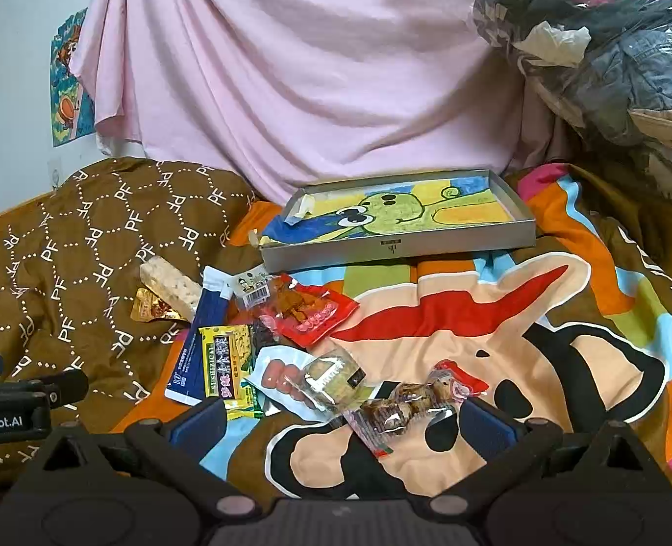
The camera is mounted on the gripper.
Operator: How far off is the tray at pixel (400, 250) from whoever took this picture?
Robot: 42.6 cm
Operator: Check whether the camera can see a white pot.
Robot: no
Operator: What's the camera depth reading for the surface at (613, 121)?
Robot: 32.9 cm
